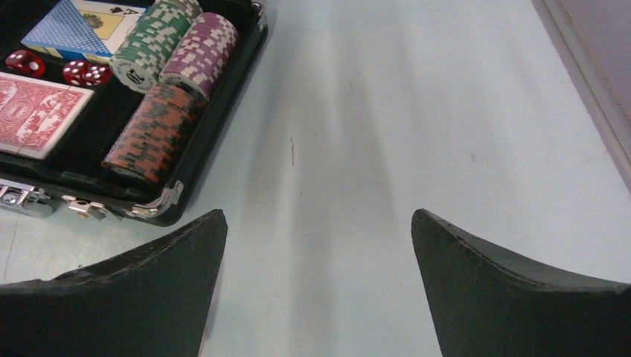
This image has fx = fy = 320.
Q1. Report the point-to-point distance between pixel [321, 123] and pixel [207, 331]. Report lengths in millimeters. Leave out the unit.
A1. 170

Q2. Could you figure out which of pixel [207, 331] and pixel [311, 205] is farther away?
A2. pixel [311, 205]

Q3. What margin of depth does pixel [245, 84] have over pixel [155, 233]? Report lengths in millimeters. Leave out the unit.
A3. 61

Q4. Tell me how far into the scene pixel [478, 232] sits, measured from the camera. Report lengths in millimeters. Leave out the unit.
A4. 220

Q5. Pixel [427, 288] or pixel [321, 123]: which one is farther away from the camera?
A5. pixel [321, 123]

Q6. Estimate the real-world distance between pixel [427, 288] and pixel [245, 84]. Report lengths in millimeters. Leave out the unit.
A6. 229

